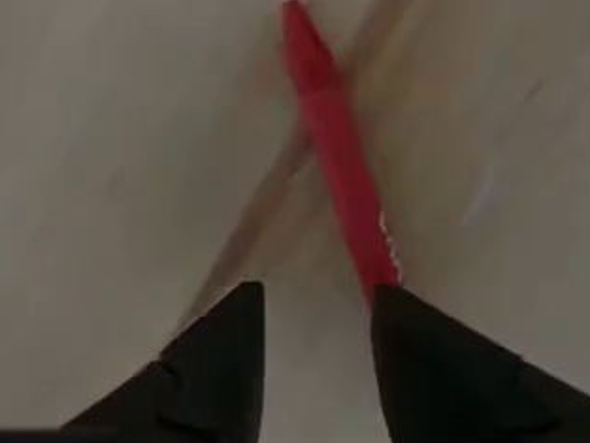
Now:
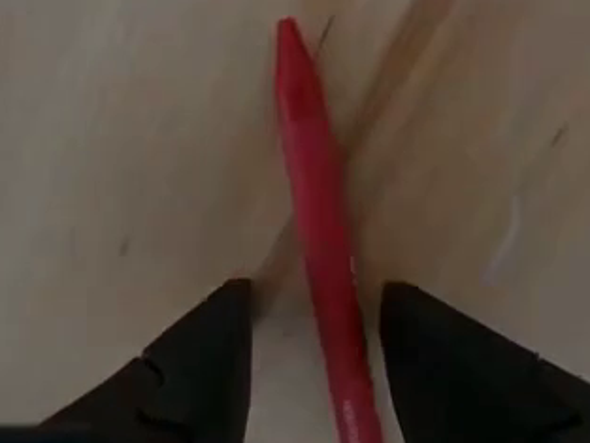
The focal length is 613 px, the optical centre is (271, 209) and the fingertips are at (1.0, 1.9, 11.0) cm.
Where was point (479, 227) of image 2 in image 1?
[456, 175]
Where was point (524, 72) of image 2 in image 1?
[500, 33]
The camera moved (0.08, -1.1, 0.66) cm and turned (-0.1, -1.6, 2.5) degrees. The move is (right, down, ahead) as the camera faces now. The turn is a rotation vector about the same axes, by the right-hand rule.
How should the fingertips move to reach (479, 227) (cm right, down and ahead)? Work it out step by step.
In image 1: (456, 175)
Lens distortion: small
With the camera's turn undone = (456, 175) rotated by (0.1, 1.6, -2.5) degrees = (473, 165)
Shift in y = 165 - 227 = -62 px
Pixels from centre = 165 - 209 = -44 px
Depth = (focal length * move down - pixels from centre * move ahead) / shift = (613 * (-1.1) - (-44) * 0.66) / (-62) = (-674.3 - (-29.04)) / (-62) = -645.26 / (-62) = 10.4 cm
Right of the camera = (x - centre x) * depth / focal length = (479 - 271) * 10.4 / 613 = 3.5 cm
Down from the camera = (y - centre y) * depth / focal length = (227 - 209) * 10.4 / 613 = 0.3 cm
From the fingertips = (right, down, depth) - fingertips = (3.5, 0.3, 10.4) - (1.0, 1.9, 11.0) = (2.5, -1.6, -0.6) cm
Would closing now pinch that exact spot? maybe
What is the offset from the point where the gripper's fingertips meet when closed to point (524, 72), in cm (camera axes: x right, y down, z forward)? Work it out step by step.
In image 1: (500, 33)
Lens distortion: small
With the camera's turn undone = (500, 33) rotated by (0.1, 1.6, -2.5) degrees = (512, 20)
Shift in y = 20 - 72 = -52 px
Pixels from centre = 20 - 209 = -189 px
Depth = (focal length * move down - pixels from centre * move ahead) / shift = (613 * (-1.1) - (-189) * 0.66) / (-52) = (-674.3 - (-124.74)) / (-52) = -549.56 / (-52) = 10.6 cm
Right of the camera = (x - centre x) * depth / focal length = (524 - 271) * 10.6 / 613 = 4.4 cm
Down from the camera = (y - centre y) * depth / focal length = (72 - 209) * 10.6 / 613 = -2.4 cm
From the fingertips = (right, down, depth) - fingertips = (4.4, -2.4, 10.6) - (1.0, 1.9, 11.0) = (3.4, -4.3, -0.4) cm
Would closing now pinch that exact spot? no
